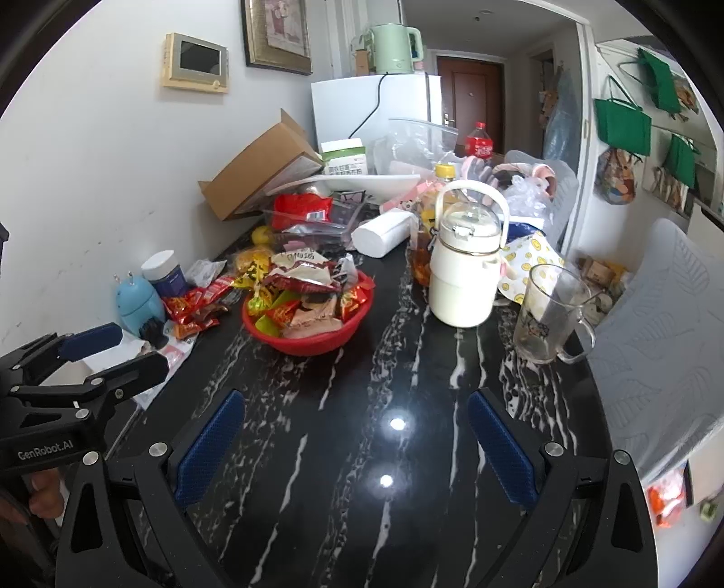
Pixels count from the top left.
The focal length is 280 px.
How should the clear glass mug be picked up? Gently, by its handle
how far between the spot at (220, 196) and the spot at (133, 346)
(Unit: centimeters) 35.0
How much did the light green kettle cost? Can't tell from the photo
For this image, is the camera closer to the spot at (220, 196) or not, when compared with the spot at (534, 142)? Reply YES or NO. YES.
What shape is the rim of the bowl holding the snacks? The rim of the bowl is round.
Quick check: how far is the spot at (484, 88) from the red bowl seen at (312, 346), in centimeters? 399.9
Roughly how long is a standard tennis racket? A standard adult tennis racket is about 69 centimetres long.
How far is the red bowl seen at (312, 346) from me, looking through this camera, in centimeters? 32.2
